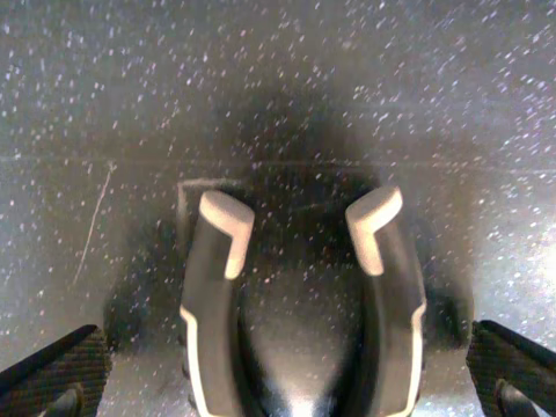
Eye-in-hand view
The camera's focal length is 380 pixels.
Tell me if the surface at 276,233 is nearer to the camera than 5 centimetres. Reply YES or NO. NO
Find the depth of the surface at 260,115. About 9.1 centimetres from the camera.
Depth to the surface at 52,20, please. Around 8.7 centimetres.
